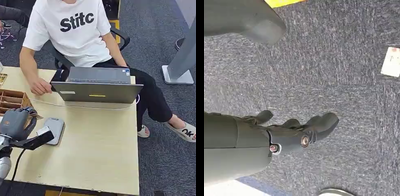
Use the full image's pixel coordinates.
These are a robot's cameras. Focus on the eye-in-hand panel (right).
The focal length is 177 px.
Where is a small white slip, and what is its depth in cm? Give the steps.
Pixel: (394, 62)
Edges: (390, 75), (398, 48)
Span in the image = √((398 − 390)² + (75 − 48)²) = 28 px
Physical span ≈ 8.9 cm
Depth = focal length × physical span ÷ span in the image = 177 × 8.9 ÷ 28 = 56.3 cm
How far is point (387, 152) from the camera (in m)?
0.697
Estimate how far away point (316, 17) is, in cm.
64.4
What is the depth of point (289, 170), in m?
1.081
